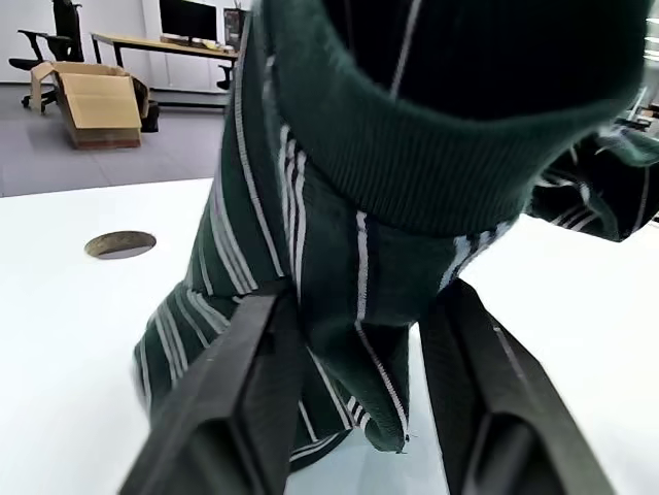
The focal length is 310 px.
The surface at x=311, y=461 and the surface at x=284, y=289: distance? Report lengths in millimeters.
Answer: I'd say 137 mm.
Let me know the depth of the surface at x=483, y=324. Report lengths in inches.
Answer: It's about 2.7 in away.
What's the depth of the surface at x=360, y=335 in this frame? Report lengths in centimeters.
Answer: The surface at x=360, y=335 sits about 8.3 cm away.
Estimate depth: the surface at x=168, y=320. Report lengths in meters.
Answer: It's 0.162 m away.
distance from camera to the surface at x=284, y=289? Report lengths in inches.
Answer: It's roughly 3.3 in from the lens.
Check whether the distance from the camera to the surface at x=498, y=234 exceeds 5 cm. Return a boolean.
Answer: true
